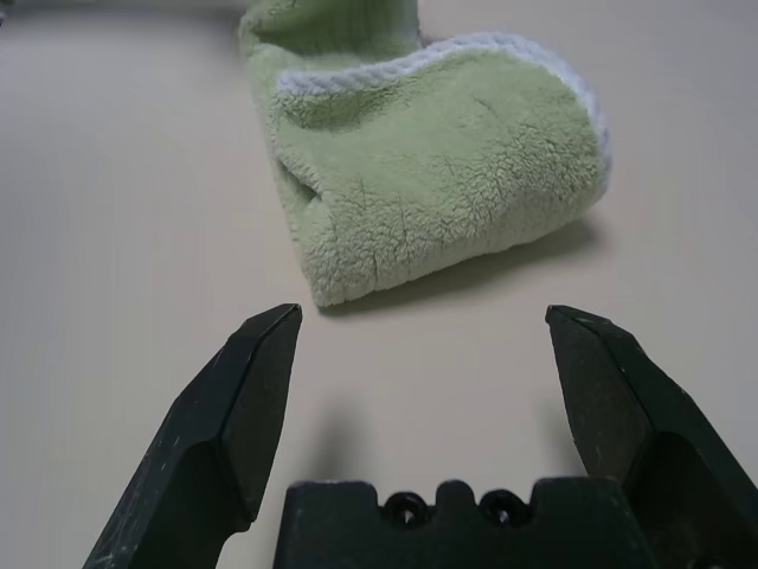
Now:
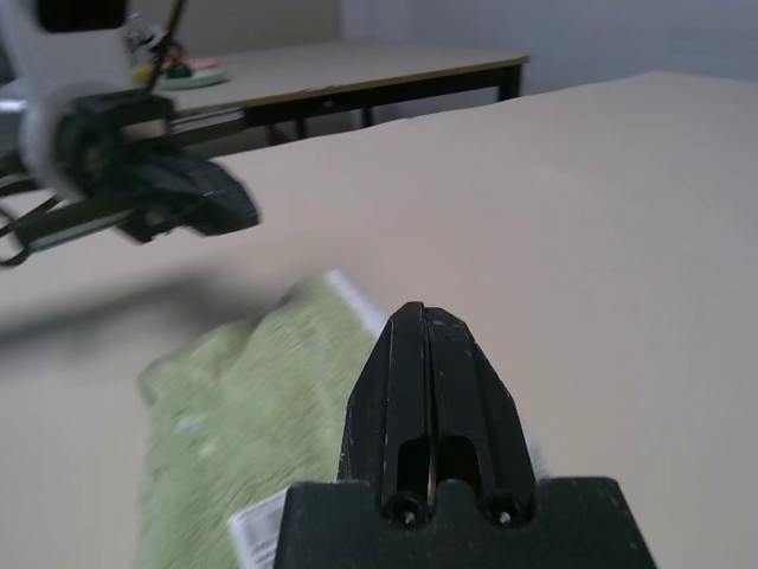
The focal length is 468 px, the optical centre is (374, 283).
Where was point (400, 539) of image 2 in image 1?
on the gripper
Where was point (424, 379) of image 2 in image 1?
on the gripper
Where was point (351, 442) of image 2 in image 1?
on the gripper
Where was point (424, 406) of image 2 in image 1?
on the gripper
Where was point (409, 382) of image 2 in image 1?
on the gripper
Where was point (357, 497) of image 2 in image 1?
on the gripper
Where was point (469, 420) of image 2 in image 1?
on the gripper
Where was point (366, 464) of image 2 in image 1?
on the gripper
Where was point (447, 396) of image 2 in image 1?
on the gripper
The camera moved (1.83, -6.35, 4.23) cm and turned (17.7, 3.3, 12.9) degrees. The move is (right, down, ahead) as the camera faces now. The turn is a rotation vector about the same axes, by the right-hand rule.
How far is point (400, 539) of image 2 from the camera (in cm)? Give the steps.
In image 1: it moves with the camera, so can't triangulate
Depth by eye ≈ 5.9 cm
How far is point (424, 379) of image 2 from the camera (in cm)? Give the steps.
In image 1: it moves with the camera, so can't triangulate
Depth by eye ≈ 9.2 cm
